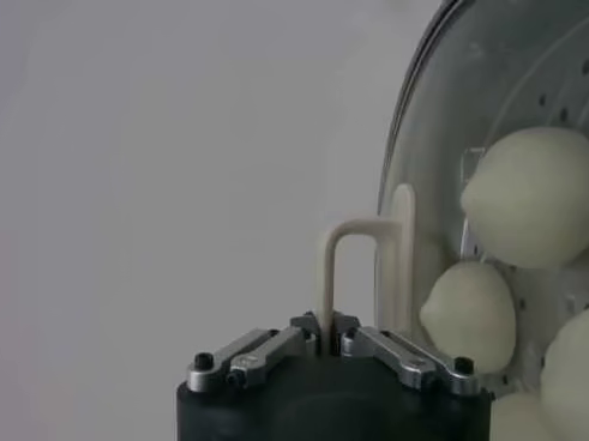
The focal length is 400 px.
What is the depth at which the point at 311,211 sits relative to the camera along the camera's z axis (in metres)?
0.524

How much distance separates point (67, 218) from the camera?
522mm

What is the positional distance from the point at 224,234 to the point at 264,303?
10.6cm

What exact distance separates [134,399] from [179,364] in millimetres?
75

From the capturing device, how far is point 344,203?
0.522m

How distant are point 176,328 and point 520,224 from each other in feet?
1.472

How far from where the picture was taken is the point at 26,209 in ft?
1.703

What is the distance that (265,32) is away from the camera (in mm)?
508

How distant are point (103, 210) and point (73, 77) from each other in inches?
6.82

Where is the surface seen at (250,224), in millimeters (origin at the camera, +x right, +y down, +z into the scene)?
(-58, 6, 526)

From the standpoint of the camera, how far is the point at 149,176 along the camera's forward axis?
522 mm

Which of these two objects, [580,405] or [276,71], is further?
[276,71]

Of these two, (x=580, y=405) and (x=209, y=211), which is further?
(x=209, y=211)

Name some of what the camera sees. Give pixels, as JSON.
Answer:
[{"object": "cover", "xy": [547, 71]}]

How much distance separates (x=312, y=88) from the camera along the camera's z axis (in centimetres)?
51.2

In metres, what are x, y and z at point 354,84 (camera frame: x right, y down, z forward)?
(0.078, -0.177, 0.510)

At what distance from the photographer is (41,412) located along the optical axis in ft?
1.730
